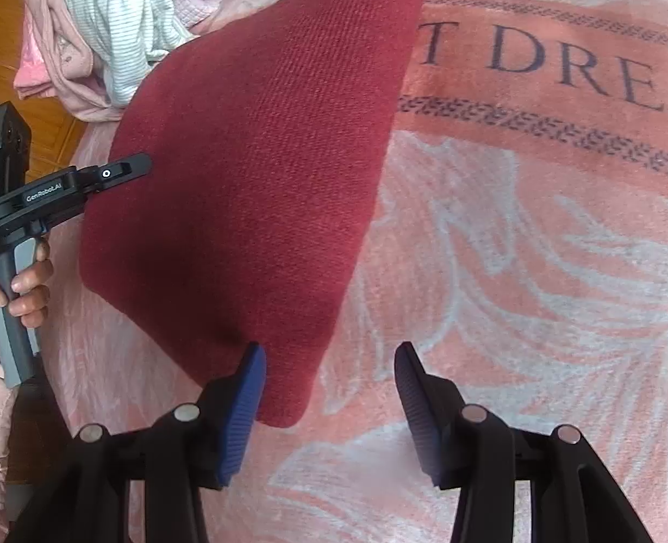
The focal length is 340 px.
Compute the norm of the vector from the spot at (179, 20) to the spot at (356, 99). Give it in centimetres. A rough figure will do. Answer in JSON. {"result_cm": 42}
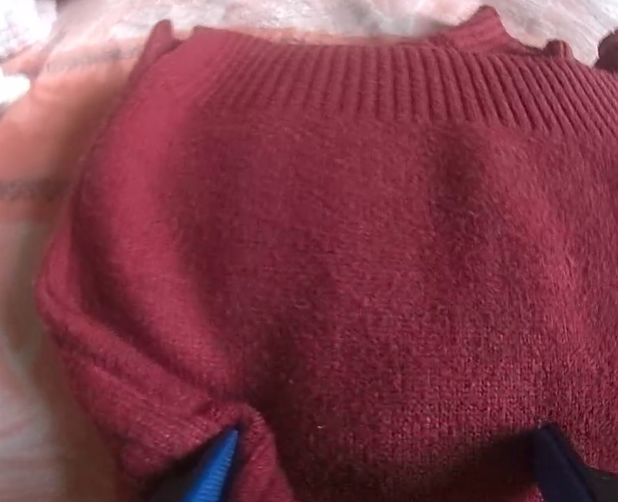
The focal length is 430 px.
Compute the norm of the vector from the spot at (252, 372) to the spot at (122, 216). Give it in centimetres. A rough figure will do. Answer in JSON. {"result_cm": 6}
